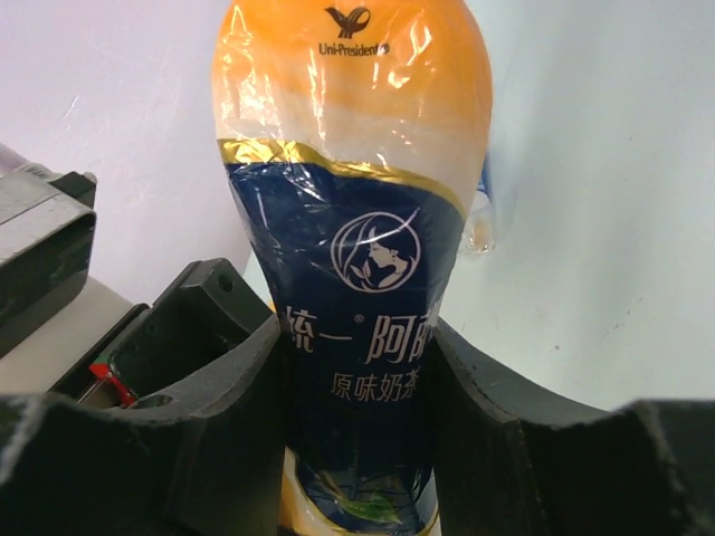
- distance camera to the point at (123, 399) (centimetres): 15.9
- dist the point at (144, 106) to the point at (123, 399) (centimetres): 67.4
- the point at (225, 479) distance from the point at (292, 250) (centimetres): 4.3
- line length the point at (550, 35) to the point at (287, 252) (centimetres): 55.6
